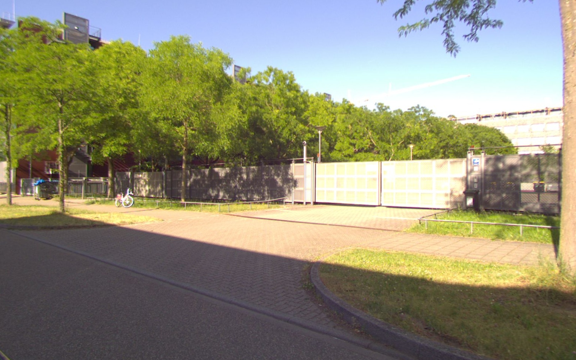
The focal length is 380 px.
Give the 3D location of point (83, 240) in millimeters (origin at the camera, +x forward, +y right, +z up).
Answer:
(9625, -5174, -1493)

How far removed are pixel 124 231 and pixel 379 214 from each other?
8.72 metres

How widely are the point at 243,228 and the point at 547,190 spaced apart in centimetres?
1071

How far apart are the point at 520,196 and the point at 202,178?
63.6 ft

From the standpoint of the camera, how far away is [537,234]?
27.4 ft

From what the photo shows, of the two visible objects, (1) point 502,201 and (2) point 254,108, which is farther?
(2) point 254,108

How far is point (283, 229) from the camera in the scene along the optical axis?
10692 mm

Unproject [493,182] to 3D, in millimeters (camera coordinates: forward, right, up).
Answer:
(14218, 7877, -100)

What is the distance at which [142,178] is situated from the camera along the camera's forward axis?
3257 cm

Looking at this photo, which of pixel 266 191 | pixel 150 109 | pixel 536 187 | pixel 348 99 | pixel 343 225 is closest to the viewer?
pixel 343 225

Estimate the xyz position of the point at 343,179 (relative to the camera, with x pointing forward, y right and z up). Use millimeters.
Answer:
(18916, 2812, 38)

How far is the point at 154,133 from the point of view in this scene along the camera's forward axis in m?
18.7

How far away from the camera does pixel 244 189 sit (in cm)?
2359

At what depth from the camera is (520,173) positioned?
1357cm

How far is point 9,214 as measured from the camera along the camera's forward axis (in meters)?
15.4

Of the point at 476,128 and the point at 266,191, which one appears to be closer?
the point at 266,191

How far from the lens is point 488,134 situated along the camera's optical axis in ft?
184

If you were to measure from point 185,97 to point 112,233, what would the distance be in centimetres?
756

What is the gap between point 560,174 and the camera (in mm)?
12841

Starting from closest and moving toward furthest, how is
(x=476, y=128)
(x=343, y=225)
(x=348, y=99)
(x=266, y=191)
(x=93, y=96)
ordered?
(x=343, y=225), (x=93, y=96), (x=266, y=191), (x=348, y=99), (x=476, y=128)

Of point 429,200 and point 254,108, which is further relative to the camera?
point 254,108

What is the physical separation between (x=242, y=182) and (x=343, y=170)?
7517 mm

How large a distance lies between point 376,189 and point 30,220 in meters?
14.0
